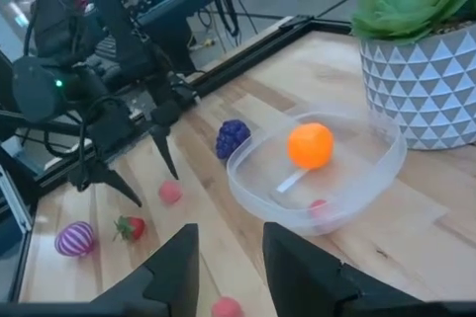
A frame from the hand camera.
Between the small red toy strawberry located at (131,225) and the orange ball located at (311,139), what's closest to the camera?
the orange ball
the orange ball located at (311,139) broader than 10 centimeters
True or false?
false
